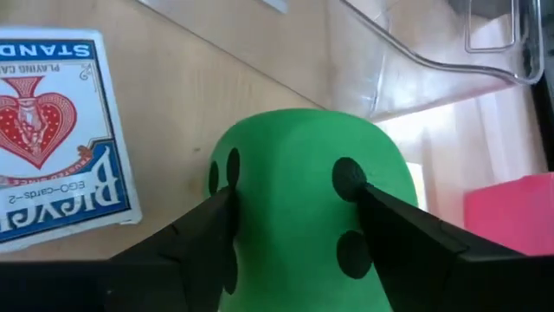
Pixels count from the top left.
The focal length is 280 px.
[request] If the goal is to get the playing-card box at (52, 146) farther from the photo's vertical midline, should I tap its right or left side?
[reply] Right.
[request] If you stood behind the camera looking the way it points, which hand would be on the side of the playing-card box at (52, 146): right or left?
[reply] Left.
